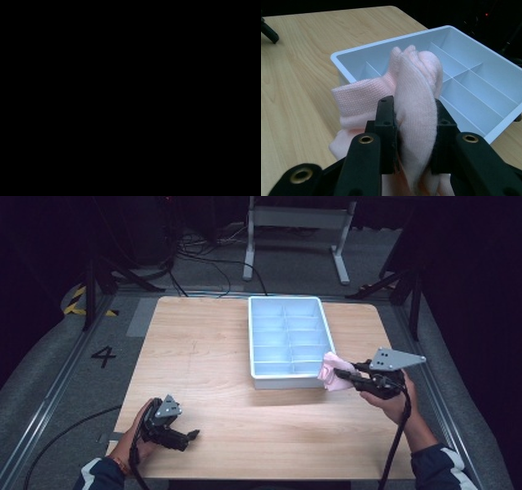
Tell me the distance from the viewpoint to the surface at (374, 11).

602 mm

40 mm: is the pink sock at (413, 86) farther than that from the camera? Write 1 for yes and 0 for no.

1

distance camera the surface at (392, 131)

73 mm

Okay, the surface at (361, 99) versus the surface at (420, 95): which one's closer to the camera?

the surface at (420, 95)

